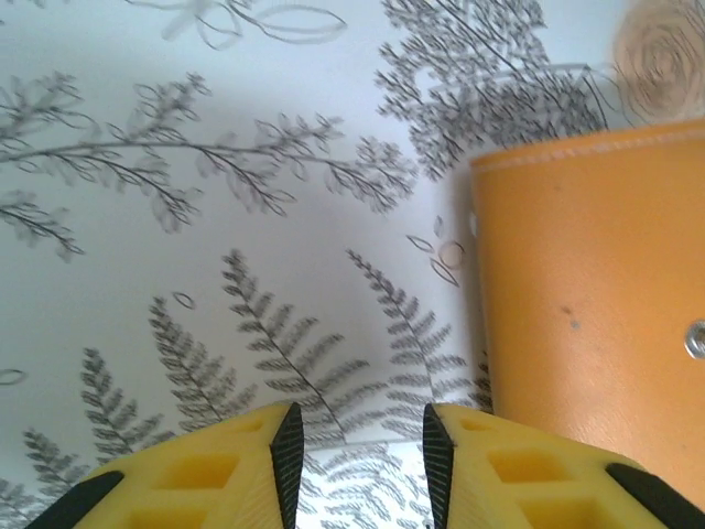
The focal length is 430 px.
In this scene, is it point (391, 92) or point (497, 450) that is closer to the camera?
point (497, 450)

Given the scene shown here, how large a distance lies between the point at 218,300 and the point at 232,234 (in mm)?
16

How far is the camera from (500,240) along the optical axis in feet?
0.327

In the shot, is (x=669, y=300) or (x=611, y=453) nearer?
(x=611, y=453)

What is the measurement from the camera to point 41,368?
92 mm

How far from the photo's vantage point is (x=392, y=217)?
11.0 cm

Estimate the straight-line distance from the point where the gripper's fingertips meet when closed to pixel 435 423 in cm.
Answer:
1.8

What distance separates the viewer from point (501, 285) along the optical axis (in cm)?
10.2

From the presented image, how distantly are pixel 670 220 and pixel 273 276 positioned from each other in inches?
3.63

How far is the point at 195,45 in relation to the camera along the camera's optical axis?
0.313 ft

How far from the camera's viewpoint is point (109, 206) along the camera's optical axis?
0.093 m

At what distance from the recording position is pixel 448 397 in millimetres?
118

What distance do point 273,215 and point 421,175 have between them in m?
0.039

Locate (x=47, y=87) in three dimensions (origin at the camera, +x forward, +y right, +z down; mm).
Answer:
(89, -65, -37)

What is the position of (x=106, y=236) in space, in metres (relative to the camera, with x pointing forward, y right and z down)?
(0.094, -0.055, -0.006)

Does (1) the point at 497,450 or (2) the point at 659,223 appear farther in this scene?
(2) the point at 659,223

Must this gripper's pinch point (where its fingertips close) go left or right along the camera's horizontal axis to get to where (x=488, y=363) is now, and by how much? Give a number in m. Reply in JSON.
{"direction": "right", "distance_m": 0.033}

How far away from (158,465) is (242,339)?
4.1 cm

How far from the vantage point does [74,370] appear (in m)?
0.094

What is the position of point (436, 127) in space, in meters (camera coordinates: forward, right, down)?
(0.111, 0.021, -0.036)

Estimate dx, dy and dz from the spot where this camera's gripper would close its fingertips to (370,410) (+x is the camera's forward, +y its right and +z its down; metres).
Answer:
(0.019, 0.002, 0.004)

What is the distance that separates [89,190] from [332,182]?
54mm

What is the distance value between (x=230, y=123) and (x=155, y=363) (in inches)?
2.27

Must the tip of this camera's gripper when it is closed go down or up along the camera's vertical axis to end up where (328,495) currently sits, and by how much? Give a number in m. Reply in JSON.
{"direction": "down", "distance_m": 0.026}

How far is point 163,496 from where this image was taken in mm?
57

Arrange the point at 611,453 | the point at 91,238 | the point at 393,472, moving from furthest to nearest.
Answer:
1. the point at 393,472
2. the point at 91,238
3. the point at 611,453

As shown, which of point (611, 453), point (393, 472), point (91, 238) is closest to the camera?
point (611, 453)
